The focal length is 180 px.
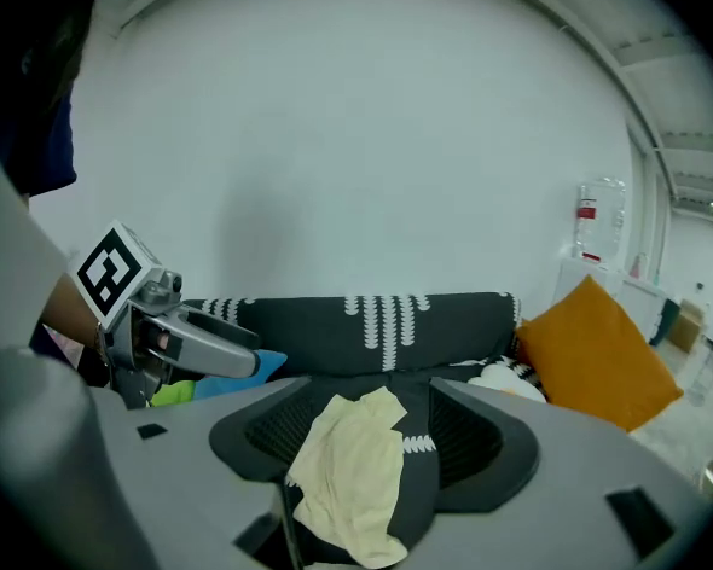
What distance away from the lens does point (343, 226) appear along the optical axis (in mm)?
620

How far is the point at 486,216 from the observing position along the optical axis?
60.8 cm

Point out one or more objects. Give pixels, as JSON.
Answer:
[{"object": "shorts", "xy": [348, 478]}]

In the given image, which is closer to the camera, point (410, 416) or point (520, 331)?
point (410, 416)

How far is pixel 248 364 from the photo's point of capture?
0.124 m

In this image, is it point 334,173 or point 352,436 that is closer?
point 352,436

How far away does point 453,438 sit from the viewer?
62 millimetres

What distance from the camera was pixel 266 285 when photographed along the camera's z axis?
671 mm

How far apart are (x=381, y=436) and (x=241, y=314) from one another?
0.626 m

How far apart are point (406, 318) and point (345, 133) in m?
0.683

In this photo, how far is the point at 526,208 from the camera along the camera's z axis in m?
0.591

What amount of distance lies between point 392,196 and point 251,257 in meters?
0.557

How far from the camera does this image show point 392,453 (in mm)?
350

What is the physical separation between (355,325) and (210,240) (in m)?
0.662

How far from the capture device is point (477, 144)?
1.726 ft

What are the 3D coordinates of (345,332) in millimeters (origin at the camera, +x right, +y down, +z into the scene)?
(-41, 168, 633)

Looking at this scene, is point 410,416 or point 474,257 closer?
point 410,416

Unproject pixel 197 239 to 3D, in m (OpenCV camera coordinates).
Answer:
(-0.654, -0.189, 0.616)
